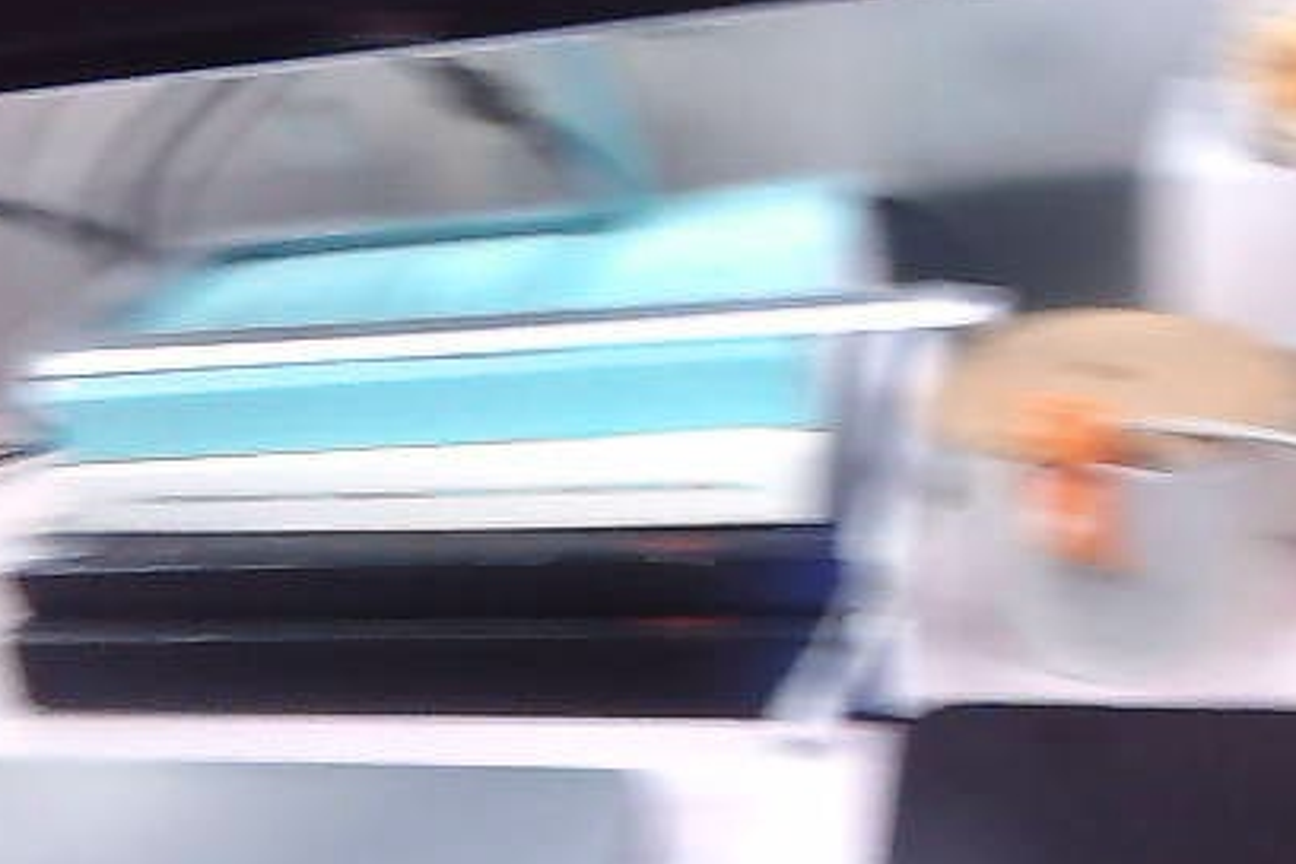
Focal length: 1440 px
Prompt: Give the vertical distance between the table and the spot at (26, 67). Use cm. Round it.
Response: 19 cm

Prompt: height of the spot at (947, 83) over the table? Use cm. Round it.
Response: 12 cm

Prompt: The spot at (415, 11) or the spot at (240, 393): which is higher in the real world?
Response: the spot at (415, 11)

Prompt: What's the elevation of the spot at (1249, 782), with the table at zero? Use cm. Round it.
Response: 0 cm

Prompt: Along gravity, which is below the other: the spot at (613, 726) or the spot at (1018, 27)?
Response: the spot at (613, 726)

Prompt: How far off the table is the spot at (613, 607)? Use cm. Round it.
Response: 3 cm

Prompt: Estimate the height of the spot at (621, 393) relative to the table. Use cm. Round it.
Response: 8 cm

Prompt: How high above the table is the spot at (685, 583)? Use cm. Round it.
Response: 4 cm

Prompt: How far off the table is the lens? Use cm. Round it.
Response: 25 cm

